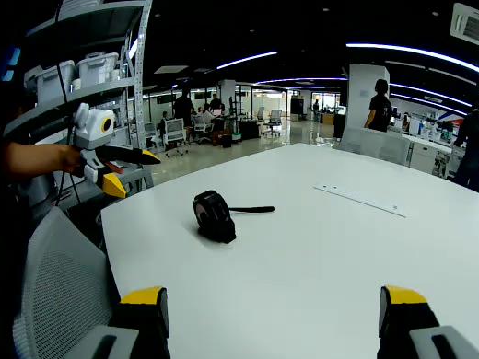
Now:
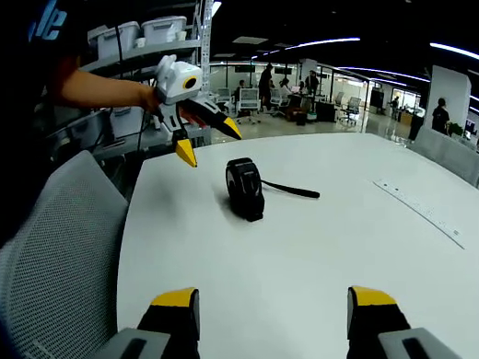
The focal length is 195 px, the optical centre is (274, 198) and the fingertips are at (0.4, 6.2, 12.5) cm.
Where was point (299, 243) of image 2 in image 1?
[273, 249]
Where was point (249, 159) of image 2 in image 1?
[213, 191]
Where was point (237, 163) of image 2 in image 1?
[205, 196]
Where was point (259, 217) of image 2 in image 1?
[233, 237]
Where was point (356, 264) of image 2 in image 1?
[327, 260]
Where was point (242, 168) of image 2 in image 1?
[211, 200]
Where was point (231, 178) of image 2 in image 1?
[202, 210]
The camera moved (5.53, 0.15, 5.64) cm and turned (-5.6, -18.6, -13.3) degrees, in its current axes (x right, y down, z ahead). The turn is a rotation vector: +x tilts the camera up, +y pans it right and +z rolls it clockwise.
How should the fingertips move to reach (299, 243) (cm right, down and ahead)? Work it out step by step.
Same point in image 1: (273, 249)
Lens distortion: small
Corrected for the turn = (273, 249) rotated by (5.6, 18.6, 13.3) degrees = (327, 237)
Parallax in x = 327 - 299 = 28 px
Pixels from centre = 327 - 274 = 53 px
Depth = (focal length * move right - pixels from centre * move ahead) / parallax = (195 * 5.53 - 53 * 5.64) / 28 = (1078.35 - 298.92) / 28 = 779.43 / 28 = 27.8 cm
Right of the camera = (x - centre x) * depth / focal length = (299 - 274) * 27.8 / 195 = 3.6 cm
Down from the camera = (y - centre y) * depth / focal length = (243 - 198) * 27.8 / 195 = 6.4 cm
From the fingertips = (right, down, depth) - fingertips = (3.6, 6.4, 27.8) - (0.4, 6.2, 12.5) = (3.2, 0.2, 15.3) cm
Between the fingers? no
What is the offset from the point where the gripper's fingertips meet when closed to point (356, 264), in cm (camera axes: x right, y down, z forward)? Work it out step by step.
Same point in image 1: (327, 260)
Lens distortion: too large to triangulate
Estimated depth: about 24.8 cm
Right of the camera: about 11.5 cm
Down from the camera: about 9.3 cm
From the fingertips = (right, down, depth) - fingertips = (11.5, 9.3, 24.8) - (0.4, 6.2, 12.5) = (11.1, 3.1, 12.3) cm
Between the fingers? no
